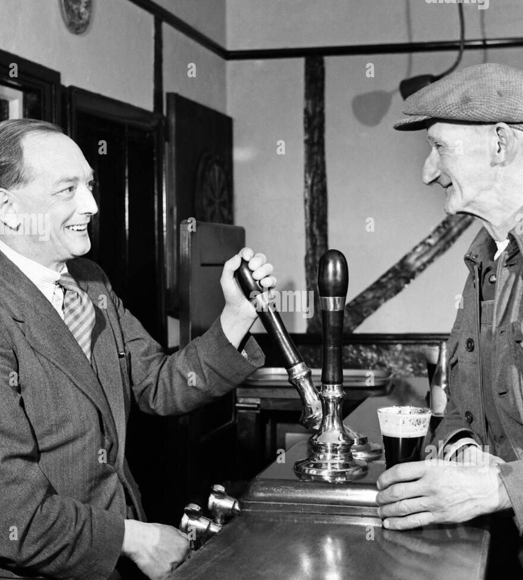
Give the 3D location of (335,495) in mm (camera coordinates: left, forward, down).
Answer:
(-150, 1779, 416)

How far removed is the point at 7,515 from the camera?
1679mm

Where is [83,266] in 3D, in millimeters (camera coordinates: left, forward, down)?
(465, 2339, -60)

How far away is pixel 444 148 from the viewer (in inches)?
77.0

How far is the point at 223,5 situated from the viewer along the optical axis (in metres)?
6.61

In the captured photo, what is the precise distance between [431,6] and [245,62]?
55.4 inches

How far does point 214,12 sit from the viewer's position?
6.43 m

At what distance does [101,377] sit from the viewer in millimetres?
2053

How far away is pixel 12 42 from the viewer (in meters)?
3.86

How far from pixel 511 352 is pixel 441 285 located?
182 inches

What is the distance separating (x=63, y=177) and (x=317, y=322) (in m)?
4.67

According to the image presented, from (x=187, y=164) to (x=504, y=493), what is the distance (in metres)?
4.54

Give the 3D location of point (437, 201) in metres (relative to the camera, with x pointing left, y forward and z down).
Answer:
(-1.26, 6.38, -0.63)

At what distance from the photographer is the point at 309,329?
6.62 meters

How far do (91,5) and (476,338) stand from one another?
333 cm

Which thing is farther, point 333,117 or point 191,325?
point 333,117

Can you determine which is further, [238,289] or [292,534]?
[238,289]

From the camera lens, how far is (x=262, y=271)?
6.90ft

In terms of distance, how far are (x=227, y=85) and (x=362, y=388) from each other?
3164 millimetres

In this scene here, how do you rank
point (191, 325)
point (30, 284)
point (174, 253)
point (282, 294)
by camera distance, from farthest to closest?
point (282, 294) → point (174, 253) → point (191, 325) → point (30, 284)

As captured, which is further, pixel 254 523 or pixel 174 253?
pixel 174 253

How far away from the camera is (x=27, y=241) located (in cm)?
202

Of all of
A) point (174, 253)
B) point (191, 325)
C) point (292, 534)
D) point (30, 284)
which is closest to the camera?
point (292, 534)
